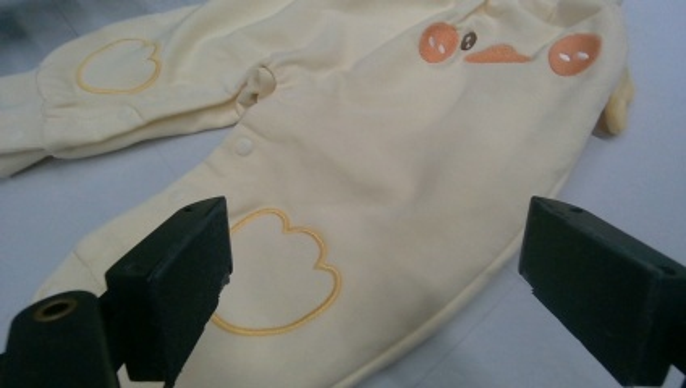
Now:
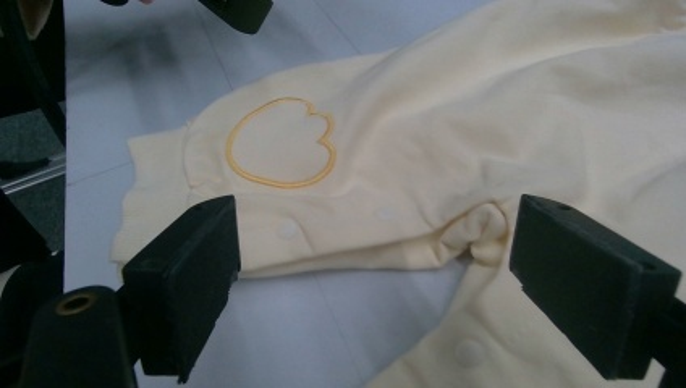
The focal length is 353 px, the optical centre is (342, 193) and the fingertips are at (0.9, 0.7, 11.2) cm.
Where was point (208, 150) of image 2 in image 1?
[59, 77]
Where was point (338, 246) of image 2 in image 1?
[162, 113]
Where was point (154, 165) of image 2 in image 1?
[12, 93]
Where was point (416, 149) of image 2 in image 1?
[223, 54]
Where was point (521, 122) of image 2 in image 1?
[300, 26]
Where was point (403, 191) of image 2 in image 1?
[214, 80]
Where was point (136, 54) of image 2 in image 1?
out of view
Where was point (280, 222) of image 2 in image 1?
[119, 109]
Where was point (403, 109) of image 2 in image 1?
[215, 32]
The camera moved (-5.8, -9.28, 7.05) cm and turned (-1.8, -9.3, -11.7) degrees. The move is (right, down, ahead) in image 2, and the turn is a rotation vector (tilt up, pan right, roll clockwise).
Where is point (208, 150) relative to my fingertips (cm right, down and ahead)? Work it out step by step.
Match in image 1: (59, 77)
Lens distortion: small
Without the rotation = (59, 77) rotated by (1.8, 9.3, 11.7) degrees = (166, 32)
Disparity in y = 32 - 150 = -118 px
Pixels from centre = 32 - 193 = -161 px
Depth = (focal length * move down - pixels from centre * move ahead) / disparity = (353 * (-9.28) - (-161) * 7.05) / (-118) = (-3275.84 - (-1135.05)) / (-118) = -2140.79 / (-118) = 18.1 cm
Right of the camera = (x - centre x) * depth / focal length = (208 - 342) * 18.1 / 353 = -6.9 cm
Down from the camera = (y - centre y) * depth / focal length = (150 - 193) * 18.1 / 353 = -2.2 cm
Offset = (right, down, depth) - fingertips = (-6.9, -2.2, 18.1) - (0.9, 0.7, 11.2) = (-7.8, -2.9, 6.9) cm
Between the fingers? no
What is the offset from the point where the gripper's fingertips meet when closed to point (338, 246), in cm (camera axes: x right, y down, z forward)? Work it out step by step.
Match in image 1: (162, 113)
Lens distortion: small
Without the rotation = (162, 113) rotated by (1.8, 9.3, 11.7) degrees = (247, 79)
Disparity in y = 79 - 246 = -167 px
Pixels from centre = 79 - 193 = -114 px
Depth = (focal length * move down - pixels from centre * move ahead) / disparity = (353 * (-9.28) - (-114) * 7.05) / (-167) = (-3275.84 - (-803.7)) / (-167) = -2472.14 / (-167) = 14.8 cm
Right of the camera = (x - centre x) * depth / focal length = (338 - 342) * 14.8 / 353 = -0.2 cm
Down from the camera = (y - centre y) * depth / focal length = (246 - 193) * 14.8 / 353 = 2.2 cm
Offset = (right, down, depth) - fingertips = (-0.2, 2.2, 14.8) - (0.9, 0.7, 11.2) = (-1.1, 1.5, 3.6) cm
Between the fingers? no
